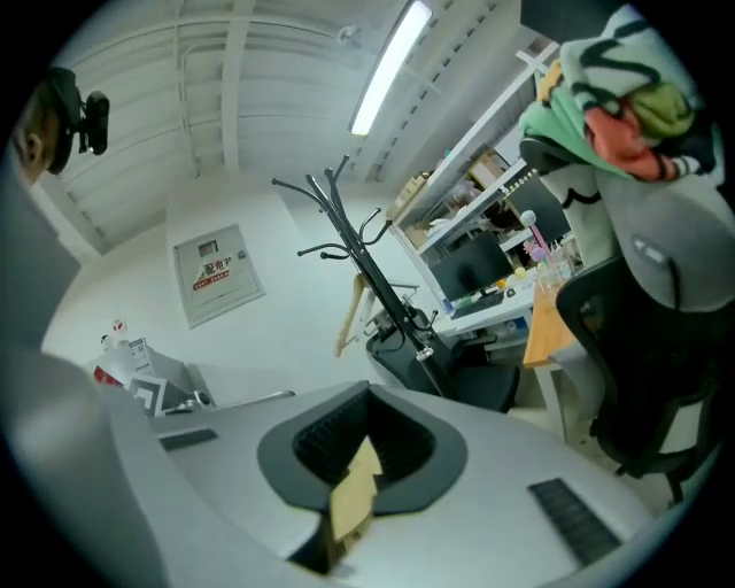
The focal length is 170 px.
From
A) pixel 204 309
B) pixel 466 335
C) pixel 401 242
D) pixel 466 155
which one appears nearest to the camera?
pixel 204 309

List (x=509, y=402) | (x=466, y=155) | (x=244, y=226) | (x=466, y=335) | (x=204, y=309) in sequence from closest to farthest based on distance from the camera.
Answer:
1. (x=509, y=402)
2. (x=204, y=309)
3. (x=244, y=226)
4. (x=466, y=155)
5. (x=466, y=335)

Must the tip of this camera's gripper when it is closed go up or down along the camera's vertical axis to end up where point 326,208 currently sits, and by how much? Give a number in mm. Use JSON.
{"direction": "up", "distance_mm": 343}

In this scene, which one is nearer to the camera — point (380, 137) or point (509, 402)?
point (509, 402)

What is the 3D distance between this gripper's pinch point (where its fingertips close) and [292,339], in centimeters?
94.5

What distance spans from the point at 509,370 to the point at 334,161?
2628mm

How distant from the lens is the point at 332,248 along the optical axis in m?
1.450

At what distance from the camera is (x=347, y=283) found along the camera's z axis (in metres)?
1.229

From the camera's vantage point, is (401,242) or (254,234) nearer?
(254,234)

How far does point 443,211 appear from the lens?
79.17 inches

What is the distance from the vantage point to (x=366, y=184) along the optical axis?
2.241m

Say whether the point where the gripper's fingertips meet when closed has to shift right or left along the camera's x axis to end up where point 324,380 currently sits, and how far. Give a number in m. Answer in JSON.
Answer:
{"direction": "left", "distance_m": 0.234}

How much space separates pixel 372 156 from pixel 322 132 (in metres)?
0.718

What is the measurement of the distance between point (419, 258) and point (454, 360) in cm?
111.5

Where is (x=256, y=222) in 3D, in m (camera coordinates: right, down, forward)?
(-0.801, -0.513, 1.092)

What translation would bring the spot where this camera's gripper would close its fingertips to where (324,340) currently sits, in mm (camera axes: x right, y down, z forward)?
(-247, 234, 897)

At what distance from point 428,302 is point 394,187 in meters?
1.803

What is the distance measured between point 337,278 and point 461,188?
2005 millimetres

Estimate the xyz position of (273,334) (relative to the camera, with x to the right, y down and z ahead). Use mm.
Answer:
(-520, 237, 892)

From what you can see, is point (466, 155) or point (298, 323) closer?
point (298, 323)

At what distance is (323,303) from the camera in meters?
1.090

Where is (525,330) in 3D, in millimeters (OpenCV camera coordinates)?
(1527, 363, 1312)

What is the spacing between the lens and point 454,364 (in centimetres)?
111.8

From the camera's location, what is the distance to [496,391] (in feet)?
2.354

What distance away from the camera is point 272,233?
1118 mm

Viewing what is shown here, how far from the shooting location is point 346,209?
1.837m

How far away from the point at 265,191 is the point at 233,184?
30.1cm
